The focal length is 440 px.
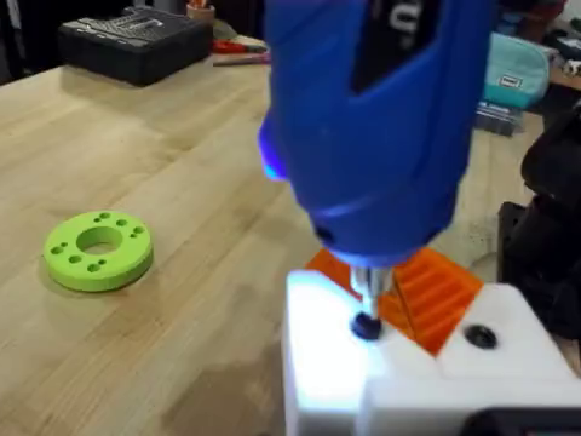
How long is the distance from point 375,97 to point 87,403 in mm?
276

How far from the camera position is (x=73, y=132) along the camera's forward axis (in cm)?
55.0

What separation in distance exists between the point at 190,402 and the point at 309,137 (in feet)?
0.791

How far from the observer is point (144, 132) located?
578 millimetres

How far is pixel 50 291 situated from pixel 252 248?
180 millimetres

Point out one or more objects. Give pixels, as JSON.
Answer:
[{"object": "dark screw", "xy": [366, 326]}, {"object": "white holder", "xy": [332, 351]}, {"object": "green ring-shaped disc", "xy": [98, 250]}]

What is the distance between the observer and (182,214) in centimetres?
45.3

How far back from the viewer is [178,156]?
1.786 feet

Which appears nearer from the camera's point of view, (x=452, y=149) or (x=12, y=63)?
(x=452, y=149)

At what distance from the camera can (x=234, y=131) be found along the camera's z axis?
0.621 meters

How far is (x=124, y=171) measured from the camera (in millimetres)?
499

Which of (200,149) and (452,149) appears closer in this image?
(452,149)

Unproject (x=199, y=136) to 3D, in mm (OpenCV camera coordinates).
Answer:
(-124, -111, 592)

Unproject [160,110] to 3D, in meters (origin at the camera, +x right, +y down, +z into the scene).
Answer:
(-0.191, -0.157, 0.638)

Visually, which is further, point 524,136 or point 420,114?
point 524,136

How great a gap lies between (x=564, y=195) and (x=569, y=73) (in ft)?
3.915

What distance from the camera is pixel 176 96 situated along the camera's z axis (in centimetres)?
68.5

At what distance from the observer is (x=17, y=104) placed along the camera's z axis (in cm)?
58.5
